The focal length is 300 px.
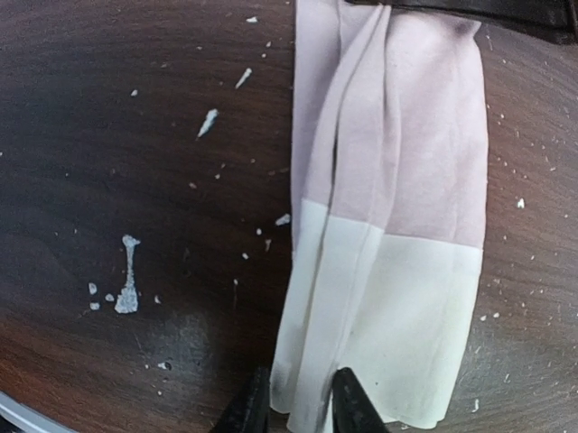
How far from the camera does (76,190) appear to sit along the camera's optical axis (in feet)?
0.34

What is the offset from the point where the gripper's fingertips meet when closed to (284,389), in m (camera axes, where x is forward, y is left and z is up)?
(0.014, 0.006, -0.012)

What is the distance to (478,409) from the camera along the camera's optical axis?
116 mm

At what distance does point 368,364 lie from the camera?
0.11 m

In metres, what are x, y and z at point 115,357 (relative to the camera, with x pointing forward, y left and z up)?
(0.104, 0.077, -0.056)

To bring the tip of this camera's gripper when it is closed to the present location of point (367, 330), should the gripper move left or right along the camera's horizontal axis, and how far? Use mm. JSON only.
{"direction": "right", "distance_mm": 26}

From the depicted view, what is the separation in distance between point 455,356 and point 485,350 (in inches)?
0.74

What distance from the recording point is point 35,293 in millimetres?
101

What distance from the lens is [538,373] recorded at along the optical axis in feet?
0.39

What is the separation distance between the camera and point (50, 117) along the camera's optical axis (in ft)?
0.33

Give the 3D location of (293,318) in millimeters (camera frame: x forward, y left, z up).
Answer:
(106, 1, -34)

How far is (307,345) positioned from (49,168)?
0.435ft

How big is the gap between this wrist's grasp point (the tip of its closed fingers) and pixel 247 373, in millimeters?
26

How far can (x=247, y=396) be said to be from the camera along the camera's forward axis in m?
0.07

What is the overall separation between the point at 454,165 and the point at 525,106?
0.207ft

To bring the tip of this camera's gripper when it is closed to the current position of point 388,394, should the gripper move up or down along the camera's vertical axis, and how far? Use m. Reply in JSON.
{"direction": "down", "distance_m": 0.019}

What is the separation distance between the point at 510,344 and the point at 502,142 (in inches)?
3.85

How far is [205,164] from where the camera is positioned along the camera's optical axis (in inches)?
4.21

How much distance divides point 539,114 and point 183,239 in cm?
18.2

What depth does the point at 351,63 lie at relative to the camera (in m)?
0.11

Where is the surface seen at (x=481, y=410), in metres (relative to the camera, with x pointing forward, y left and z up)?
(0.117, -0.095, -0.096)

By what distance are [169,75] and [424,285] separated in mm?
133
